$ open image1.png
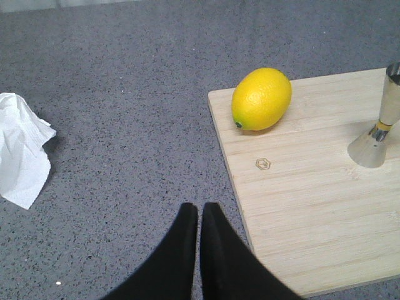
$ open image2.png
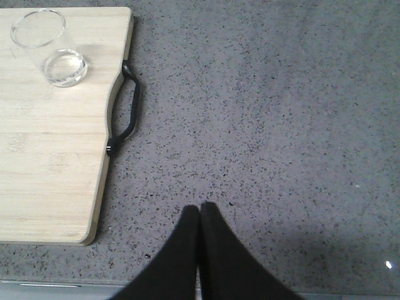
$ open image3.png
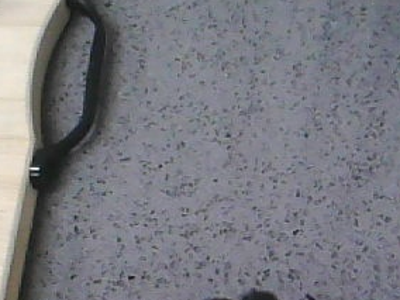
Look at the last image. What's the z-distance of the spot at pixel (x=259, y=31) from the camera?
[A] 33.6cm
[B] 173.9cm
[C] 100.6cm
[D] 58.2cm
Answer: A
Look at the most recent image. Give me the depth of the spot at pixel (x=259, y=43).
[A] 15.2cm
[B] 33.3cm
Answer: B
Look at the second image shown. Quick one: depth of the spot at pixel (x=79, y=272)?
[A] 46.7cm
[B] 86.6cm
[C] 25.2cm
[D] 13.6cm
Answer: C
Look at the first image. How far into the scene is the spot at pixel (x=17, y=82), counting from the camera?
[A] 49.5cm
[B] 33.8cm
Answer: A
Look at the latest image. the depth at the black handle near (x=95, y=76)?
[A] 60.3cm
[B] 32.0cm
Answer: B
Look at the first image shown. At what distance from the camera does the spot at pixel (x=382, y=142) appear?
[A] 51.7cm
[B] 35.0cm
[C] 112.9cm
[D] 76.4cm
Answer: B
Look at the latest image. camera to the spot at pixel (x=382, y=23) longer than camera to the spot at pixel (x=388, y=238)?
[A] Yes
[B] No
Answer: A
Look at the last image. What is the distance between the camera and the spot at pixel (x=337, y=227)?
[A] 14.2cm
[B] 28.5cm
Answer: B
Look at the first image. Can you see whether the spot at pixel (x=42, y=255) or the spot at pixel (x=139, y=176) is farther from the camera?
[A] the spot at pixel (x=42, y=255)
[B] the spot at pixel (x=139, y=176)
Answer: B
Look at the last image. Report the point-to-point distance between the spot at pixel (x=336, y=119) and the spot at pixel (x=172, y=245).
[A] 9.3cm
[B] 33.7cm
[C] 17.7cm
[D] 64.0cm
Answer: A
